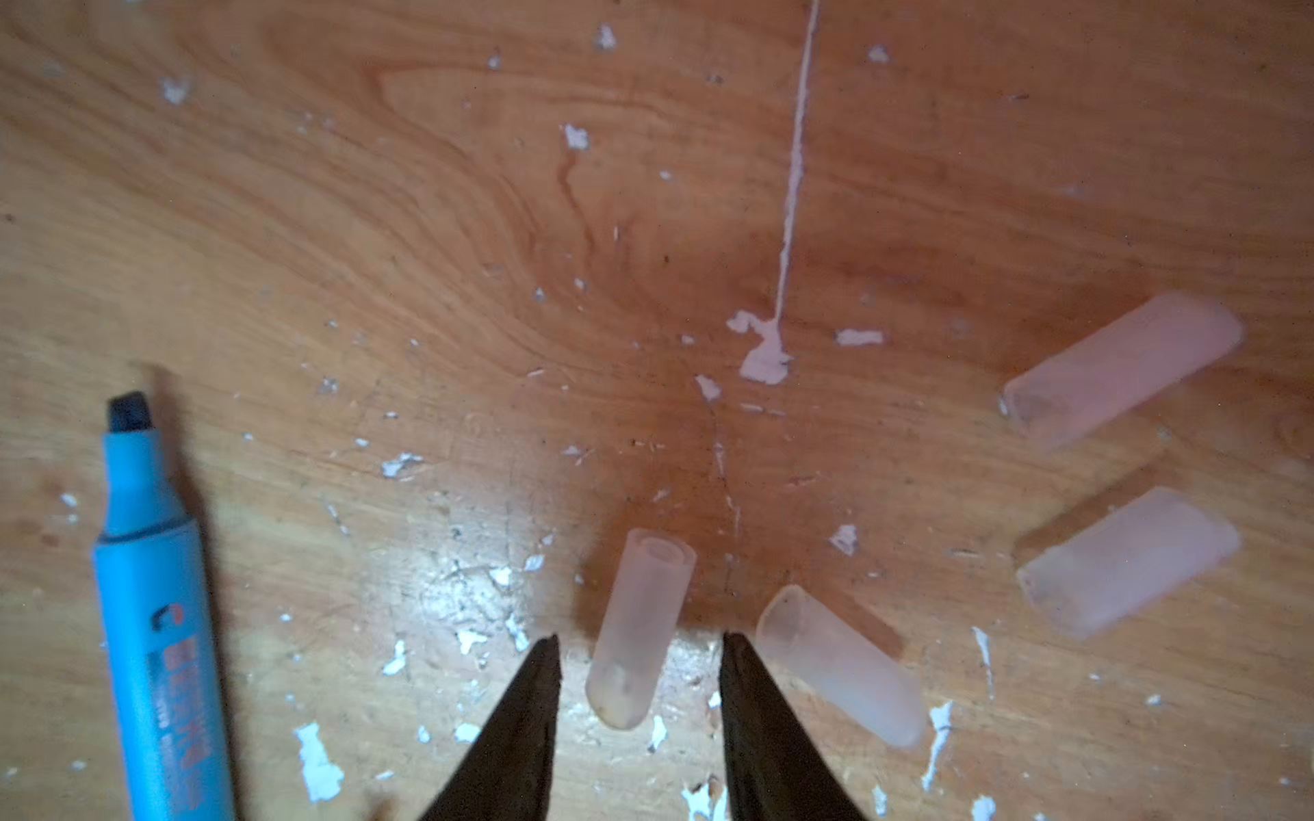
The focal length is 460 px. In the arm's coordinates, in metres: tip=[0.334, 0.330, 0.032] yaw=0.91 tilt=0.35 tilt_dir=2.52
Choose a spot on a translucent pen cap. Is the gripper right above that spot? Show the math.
Translucent pen cap: at (640, 633)
Going straight down, the gripper lands at: (637, 620)
Error right in the picture ≈ 0.000 m
Error up in the picture ≈ -0.004 m
Picture right, in the arm's axes = (cos(yaw), sin(yaw)) = (cos(0.91), sin(0.91)) = (0.614, 0.790)
Picture up, in the arm's axes = (-sin(yaw), cos(yaw)) = (-0.790, 0.614)
Move = error right * picture right + error up * picture up = 0.000 * (0.614, 0.790) + (-0.004) * (-0.790, 0.614) = (0.003, -0.002) m
Goal = tip + move = (0.334, 0.330) + (0.003, -0.002) = (0.337, 0.328) m
Length of the move = sqrt(0.003^2 + (-0.002)^2) = 0.004 m
Lined up (within 0.02 m)? 0.004 < 0.02, so yes
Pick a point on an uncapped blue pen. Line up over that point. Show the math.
Uncapped blue pen: at (156, 624)
Going straight down, the gripper lands at: (637, 620)
Error right in the picture ≈ -0.098 m
Error up in the picture ≈ 0.006 m
Picture right, in the arm's axes = (cos(yaw), sin(yaw)) = (cos(0.91), sin(0.91)) = (0.614, 0.790)
Picture up, in the arm's axes = (-sin(yaw), cos(yaw)) = (-0.790, 0.614)
Move = error right * picture right + error up * picture up = -0.098 * (0.614, 0.790) + 0.006 * (-0.790, 0.614) = (-0.065, -0.074) m
Goal = tip + move = (0.334, 0.330) + (-0.065, -0.074) = (0.269, 0.256) m
Length of the move = sqrt((-0.065)^2 + (-0.074)^2) = 0.098 m
Lined up before moving (within 0.02 m)? 0.098 >= 0.02, so no
